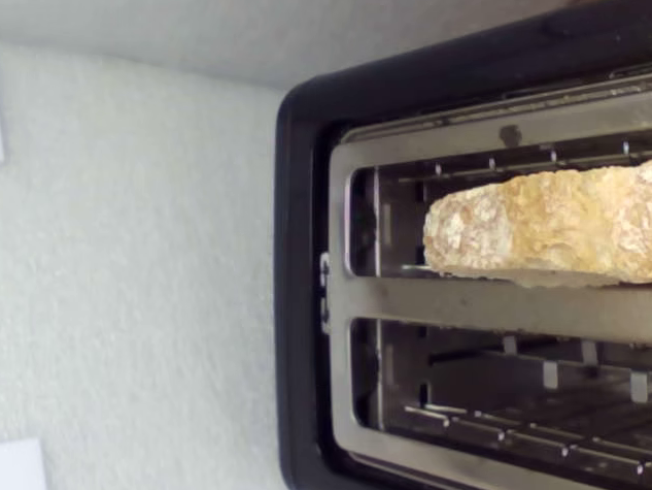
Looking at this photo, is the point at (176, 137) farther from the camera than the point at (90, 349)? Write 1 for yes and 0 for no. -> 1
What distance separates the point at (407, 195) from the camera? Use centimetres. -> 38.4 centimeters
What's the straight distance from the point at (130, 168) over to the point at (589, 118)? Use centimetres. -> 29.9 centimeters
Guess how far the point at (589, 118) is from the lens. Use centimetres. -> 27.7 centimeters
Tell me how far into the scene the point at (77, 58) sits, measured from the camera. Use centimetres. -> 48.6 centimeters
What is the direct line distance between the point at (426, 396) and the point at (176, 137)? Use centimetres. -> 24.3 centimeters
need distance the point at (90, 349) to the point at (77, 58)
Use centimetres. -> 18.5 centimeters
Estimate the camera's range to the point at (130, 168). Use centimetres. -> 48.2 centimeters
